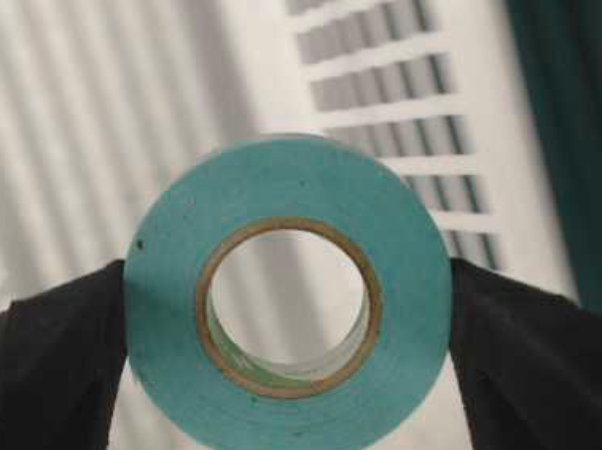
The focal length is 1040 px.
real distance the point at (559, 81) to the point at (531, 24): 2.3cm
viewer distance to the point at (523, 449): 12.8cm
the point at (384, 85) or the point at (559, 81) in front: The point at (384, 85)
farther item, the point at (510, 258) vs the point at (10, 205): The point at (10, 205)
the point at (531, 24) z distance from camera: 36.6cm
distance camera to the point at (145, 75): 33.5cm
